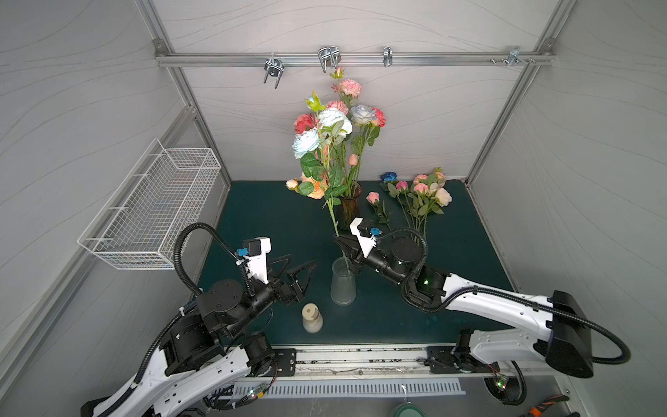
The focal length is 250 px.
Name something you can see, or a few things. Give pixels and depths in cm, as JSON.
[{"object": "pink bud stem", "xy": [352, 158], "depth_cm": 90.2}, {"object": "cream capped bottle", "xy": [313, 319], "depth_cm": 73.6}, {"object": "dark blue small flower", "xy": [388, 176], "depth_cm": 120.2}]
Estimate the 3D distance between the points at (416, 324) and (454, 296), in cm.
38.7
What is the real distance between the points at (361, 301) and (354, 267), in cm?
35.1
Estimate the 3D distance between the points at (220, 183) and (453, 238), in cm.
109.9
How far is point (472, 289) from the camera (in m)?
0.499
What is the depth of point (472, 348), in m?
0.634
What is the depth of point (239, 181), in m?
1.256
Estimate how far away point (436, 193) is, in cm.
115.7
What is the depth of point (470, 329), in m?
0.670
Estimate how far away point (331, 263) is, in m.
0.747
